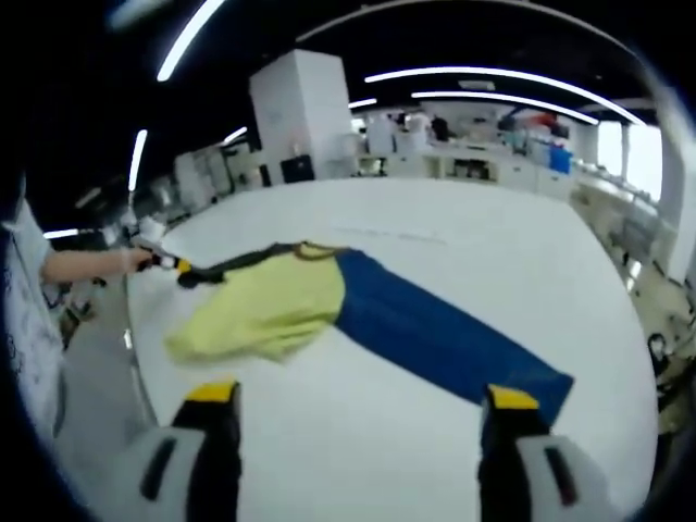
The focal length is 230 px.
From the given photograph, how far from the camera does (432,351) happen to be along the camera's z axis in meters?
0.250

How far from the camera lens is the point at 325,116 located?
2.486 meters

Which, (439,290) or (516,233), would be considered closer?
(439,290)

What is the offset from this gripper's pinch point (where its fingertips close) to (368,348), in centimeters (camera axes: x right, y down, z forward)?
(0.2, 2.7, 14.4)

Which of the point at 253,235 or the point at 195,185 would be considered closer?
the point at 253,235

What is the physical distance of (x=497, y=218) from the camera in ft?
1.745

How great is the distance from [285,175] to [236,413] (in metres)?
3.061

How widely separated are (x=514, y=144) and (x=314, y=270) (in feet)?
20.345

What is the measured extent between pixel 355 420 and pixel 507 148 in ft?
20.811

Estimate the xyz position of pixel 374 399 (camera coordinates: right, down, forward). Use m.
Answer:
(0.018, 0.123, 0.215)

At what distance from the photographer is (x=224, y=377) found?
0.254 meters

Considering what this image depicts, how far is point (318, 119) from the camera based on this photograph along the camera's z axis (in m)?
2.402

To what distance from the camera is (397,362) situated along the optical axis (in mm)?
248

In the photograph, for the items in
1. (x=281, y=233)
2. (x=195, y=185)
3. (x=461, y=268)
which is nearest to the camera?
(x=461, y=268)

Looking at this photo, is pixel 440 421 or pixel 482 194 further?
pixel 482 194

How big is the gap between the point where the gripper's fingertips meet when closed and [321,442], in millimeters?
125

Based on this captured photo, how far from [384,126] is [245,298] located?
96.54 inches

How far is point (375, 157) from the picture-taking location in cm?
234.4

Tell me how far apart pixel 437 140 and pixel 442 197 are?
16.847 ft

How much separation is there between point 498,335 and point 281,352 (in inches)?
11.25

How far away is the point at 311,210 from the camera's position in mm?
781

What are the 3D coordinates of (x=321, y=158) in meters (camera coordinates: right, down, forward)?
(-0.472, -1.615, 2.651)

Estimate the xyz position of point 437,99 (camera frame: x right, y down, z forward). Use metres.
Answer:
(2.157, -4.897, 4.400)

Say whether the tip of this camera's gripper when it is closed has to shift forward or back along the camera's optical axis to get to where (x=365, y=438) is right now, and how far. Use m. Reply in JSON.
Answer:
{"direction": "forward", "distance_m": 0.053}

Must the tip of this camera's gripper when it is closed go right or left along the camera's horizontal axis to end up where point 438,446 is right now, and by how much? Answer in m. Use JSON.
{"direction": "right", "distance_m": 0.064}

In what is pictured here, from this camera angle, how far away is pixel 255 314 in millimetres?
336

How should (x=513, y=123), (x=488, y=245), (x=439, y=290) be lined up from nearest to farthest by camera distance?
(x=439, y=290), (x=488, y=245), (x=513, y=123)
